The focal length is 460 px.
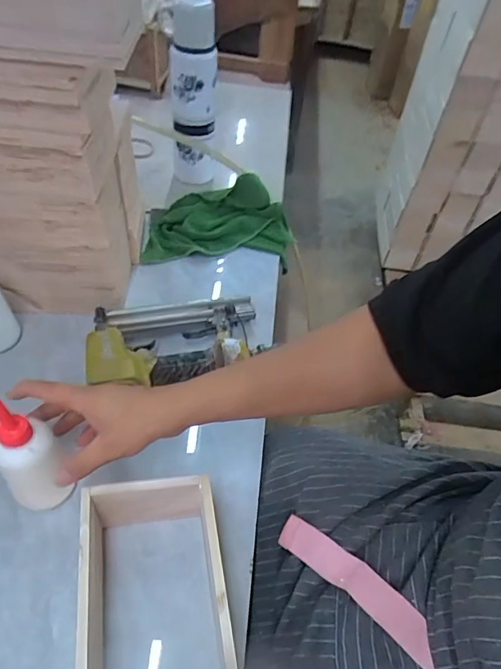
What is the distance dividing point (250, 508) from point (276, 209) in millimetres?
523

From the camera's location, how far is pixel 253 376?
0.405 meters

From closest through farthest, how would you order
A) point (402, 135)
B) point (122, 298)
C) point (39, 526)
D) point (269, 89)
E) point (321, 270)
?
point (39, 526)
point (122, 298)
point (269, 89)
point (402, 135)
point (321, 270)

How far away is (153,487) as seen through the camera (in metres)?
0.396

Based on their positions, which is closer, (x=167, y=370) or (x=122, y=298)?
(x=167, y=370)

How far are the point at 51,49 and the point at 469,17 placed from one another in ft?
4.603

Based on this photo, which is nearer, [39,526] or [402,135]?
[39,526]

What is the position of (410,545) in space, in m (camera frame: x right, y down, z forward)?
(0.141, 0.187, 0.384)

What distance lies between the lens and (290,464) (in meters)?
0.480

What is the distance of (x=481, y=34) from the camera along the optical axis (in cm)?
124.6

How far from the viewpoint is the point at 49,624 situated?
1.199ft

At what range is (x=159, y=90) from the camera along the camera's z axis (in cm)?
116.6

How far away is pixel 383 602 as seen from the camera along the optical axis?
342 millimetres

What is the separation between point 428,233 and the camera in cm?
164.6

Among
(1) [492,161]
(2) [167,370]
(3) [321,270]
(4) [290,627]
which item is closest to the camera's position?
(4) [290,627]

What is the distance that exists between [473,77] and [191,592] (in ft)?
4.615

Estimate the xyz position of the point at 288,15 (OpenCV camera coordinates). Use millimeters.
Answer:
(87, -736, 1234)

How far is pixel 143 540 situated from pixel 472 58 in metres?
1.373

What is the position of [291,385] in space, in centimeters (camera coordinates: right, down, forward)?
(3.6, 4.9, 41.0)

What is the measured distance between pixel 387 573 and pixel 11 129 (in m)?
0.545

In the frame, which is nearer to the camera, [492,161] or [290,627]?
[290,627]

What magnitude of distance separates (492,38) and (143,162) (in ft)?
2.969

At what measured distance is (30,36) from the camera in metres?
0.419
